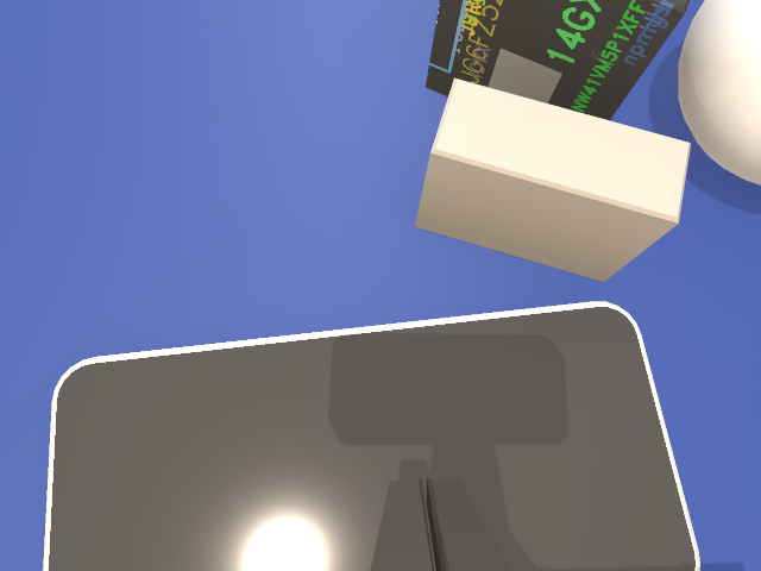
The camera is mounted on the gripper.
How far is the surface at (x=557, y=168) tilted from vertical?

90°

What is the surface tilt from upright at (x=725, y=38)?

13°

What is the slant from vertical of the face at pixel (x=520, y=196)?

0°

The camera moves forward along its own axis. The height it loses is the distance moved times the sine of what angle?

72°

